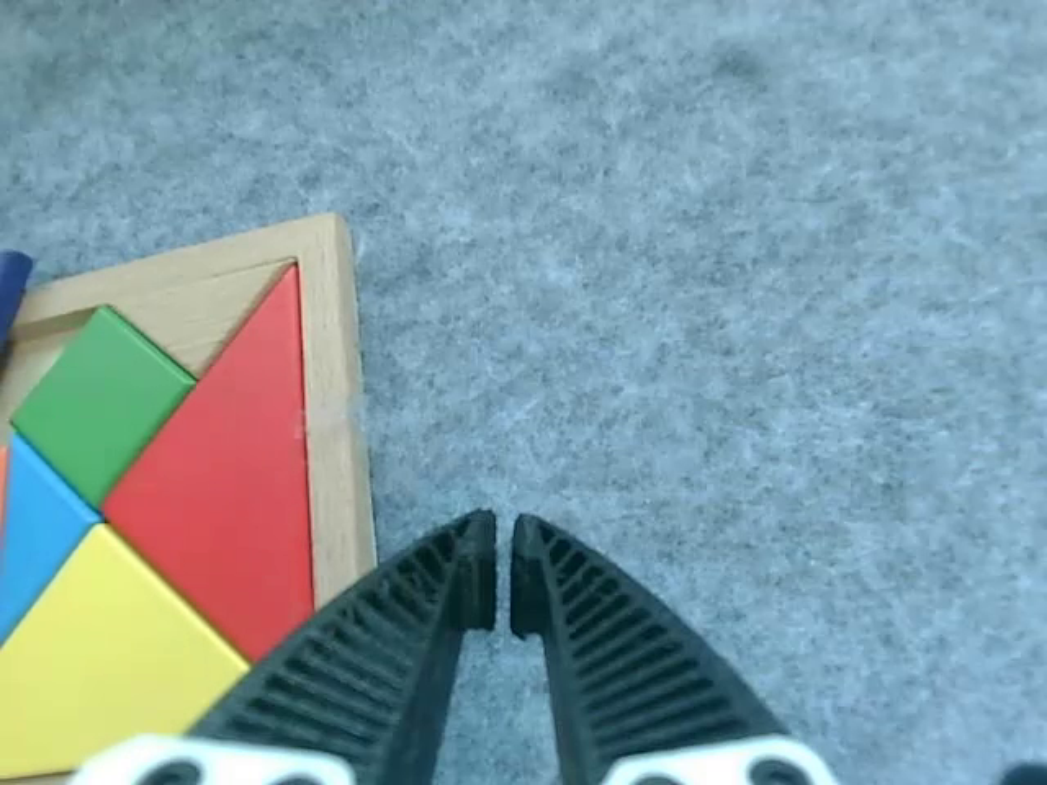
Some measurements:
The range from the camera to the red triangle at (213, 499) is 6 in.
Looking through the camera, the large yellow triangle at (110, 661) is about 6 in away.
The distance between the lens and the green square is 7 in.
